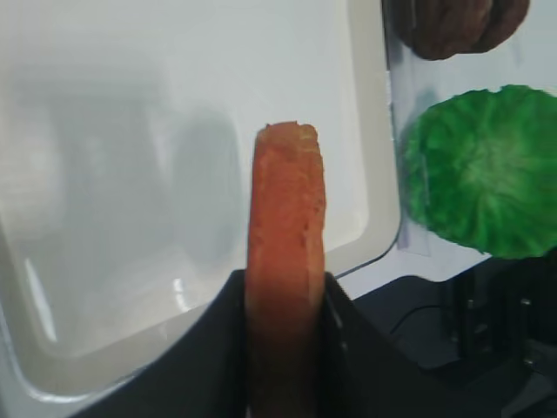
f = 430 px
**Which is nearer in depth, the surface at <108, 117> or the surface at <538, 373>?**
The surface at <108, 117>

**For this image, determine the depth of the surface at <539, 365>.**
436 millimeters

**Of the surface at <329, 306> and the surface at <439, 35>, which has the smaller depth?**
The surface at <329, 306>

